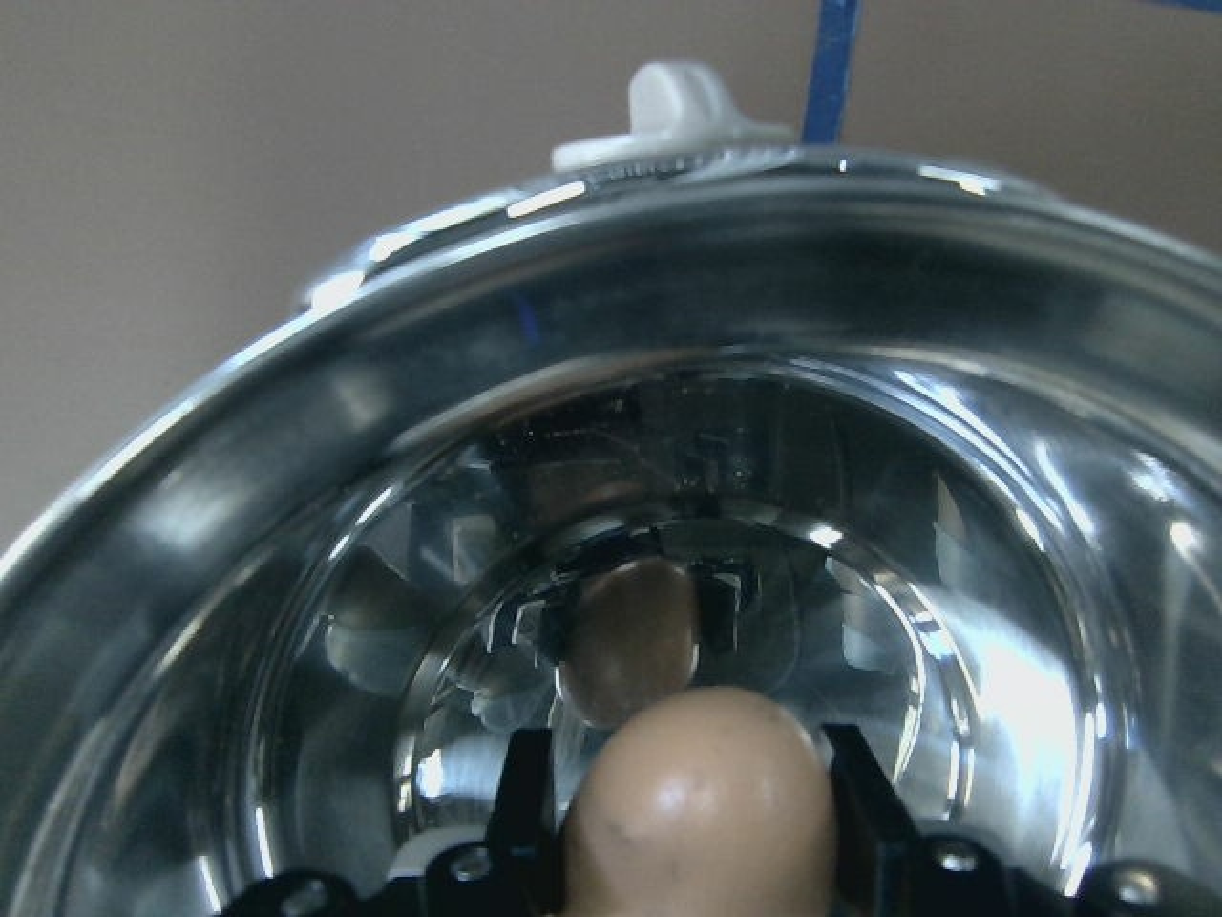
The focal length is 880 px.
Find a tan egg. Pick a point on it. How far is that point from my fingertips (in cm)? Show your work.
Where the fingertips would meet: pixel (684, 778), depth: about 16.0 cm
Tan egg: pixel (701, 812), depth: about 13.0 cm
Ahead = object depth - fingertip depth = 13.0 - 16.0 = -3.0 cm
Right of the fingertips: about 0.0 cm
Down from the fingertips: about -0.6 cm
Total distance = sqrt(ahead^2 + right^2 + down^2) = sqrt((-3.0)^2 + 0.0^2 + (-0.6)^2) = 3.1 cm
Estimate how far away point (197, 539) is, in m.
0.103
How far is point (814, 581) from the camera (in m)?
0.197
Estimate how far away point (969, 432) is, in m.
0.172
